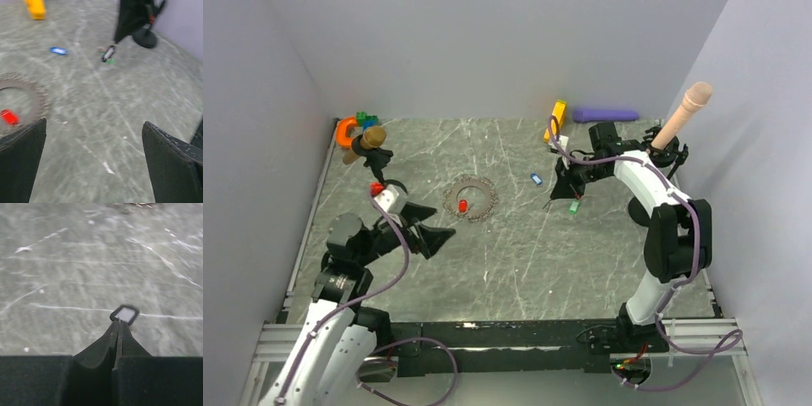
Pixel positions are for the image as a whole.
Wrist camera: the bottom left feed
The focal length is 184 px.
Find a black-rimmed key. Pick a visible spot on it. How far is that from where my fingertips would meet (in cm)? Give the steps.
Where the fingertips would meet: at (119, 326), depth ~ 14.9 cm
Black-rimmed key: at (125, 313), depth ~ 27.9 cm
Ahead = object depth - fingertip depth = 27.9 - 14.9 = 13.0 cm
Right of the fingertips ~ 0.4 cm
Down from the fingertips ~ -0.3 cm
Straight-line distance = sqrt(ahead**2 + right**2 + down**2) = sqrt(13.0**2 + 0.4**2 + (-0.3)**2) = 13.0 cm
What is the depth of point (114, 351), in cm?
8.8
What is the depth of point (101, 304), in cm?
28.8
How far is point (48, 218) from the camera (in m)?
0.313
